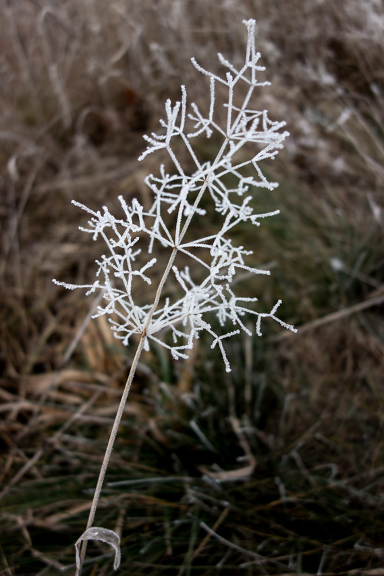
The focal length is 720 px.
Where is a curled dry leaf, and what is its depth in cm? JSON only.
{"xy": [102, 538], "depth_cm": 29.8}
